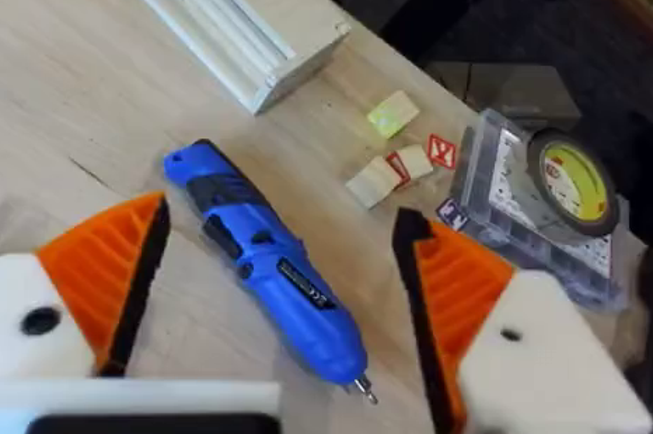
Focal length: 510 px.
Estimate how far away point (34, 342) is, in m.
0.113
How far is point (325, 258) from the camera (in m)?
0.415
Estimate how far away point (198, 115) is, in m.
0.423
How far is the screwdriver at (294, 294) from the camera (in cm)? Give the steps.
Physical size ≈ 23.0 cm
Edges: (186, 147), (373, 401)
Size in pixels = √((373 − 186)² + (401 − 147)²) = 315 px
Depth = focal length × physical size ÷ size in pixels = 510 × 23.0 ÷ 315 = 37.2 cm
